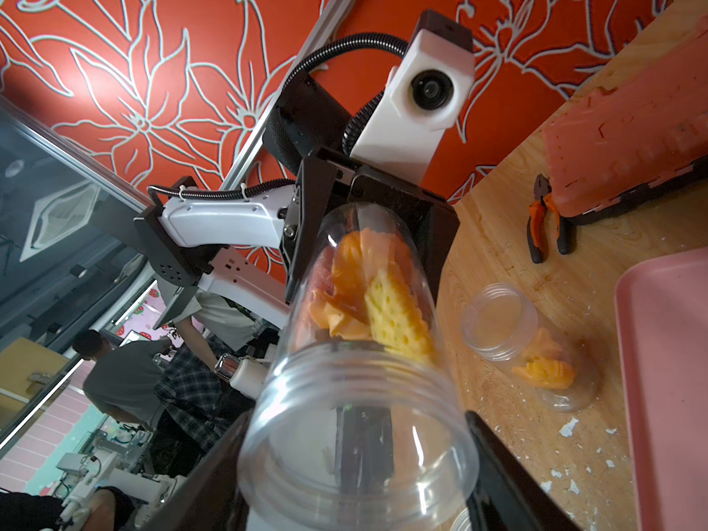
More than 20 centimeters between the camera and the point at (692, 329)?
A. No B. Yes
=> B
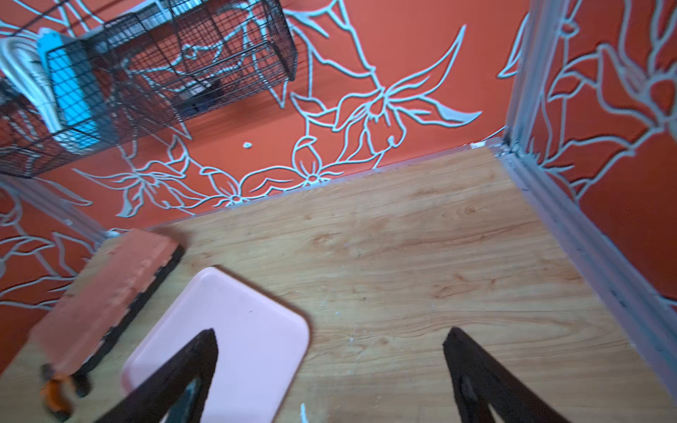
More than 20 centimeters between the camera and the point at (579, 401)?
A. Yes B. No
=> A
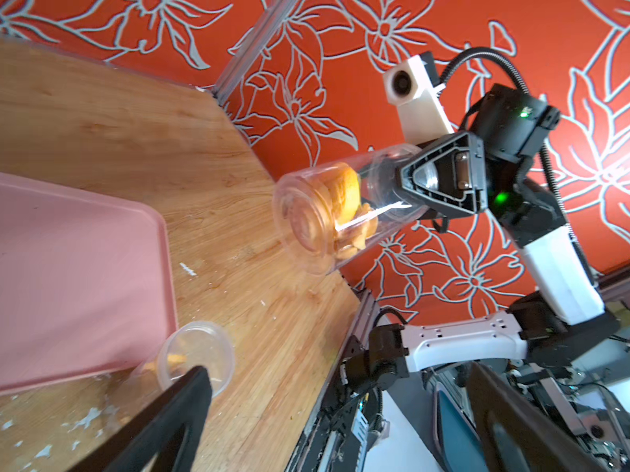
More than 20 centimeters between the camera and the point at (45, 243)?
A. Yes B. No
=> A
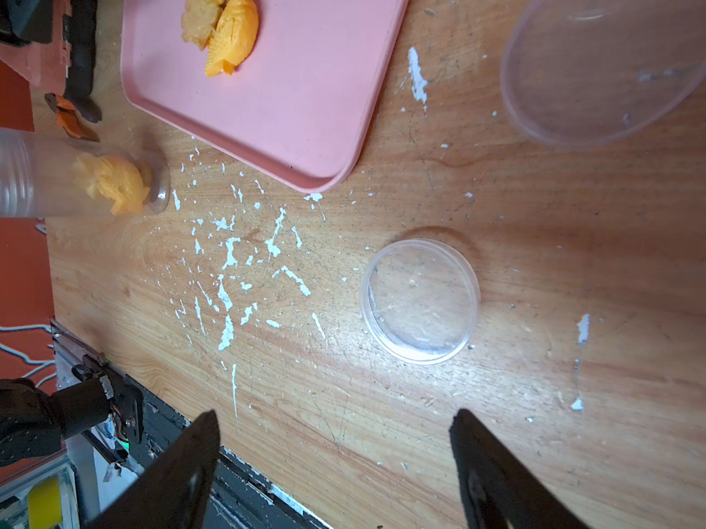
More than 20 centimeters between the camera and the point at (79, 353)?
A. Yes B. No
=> A
